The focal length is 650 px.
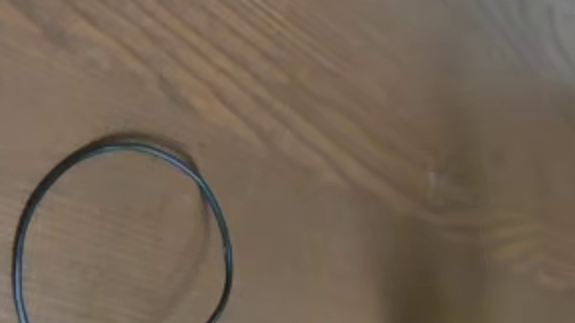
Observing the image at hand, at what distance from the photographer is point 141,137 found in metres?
0.381

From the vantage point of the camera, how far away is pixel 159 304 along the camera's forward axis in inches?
15.79

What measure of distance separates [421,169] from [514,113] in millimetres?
176

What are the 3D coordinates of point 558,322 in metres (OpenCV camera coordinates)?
(0.329, 0.201, 0.866)

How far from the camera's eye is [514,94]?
72.4 cm

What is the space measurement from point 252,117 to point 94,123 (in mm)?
126

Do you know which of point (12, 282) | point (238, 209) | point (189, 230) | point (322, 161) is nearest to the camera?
point (12, 282)

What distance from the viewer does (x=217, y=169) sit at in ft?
1.404

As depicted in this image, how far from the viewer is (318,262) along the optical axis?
513 mm

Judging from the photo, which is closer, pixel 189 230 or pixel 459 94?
pixel 189 230

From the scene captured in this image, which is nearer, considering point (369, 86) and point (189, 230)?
point (189, 230)

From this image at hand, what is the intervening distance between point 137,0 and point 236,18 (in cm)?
7.9

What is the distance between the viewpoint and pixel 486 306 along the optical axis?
723 millimetres

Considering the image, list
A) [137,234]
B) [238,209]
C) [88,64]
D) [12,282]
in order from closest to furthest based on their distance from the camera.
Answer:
[12,282] → [88,64] → [137,234] → [238,209]

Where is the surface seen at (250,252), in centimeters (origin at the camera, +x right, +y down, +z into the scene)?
(-2.7, 6.5, 45.8)

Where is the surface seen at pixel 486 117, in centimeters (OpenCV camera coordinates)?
(19.2, -4.3, 68.6)

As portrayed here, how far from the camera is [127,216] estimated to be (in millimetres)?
378

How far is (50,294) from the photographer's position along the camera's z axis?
343mm

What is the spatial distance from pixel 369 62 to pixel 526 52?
270 millimetres

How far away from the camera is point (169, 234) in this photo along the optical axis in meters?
0.402

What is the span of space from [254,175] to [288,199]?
0.041 metres

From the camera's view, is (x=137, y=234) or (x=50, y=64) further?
(x=137, y=234)

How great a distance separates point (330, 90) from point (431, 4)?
153 mm
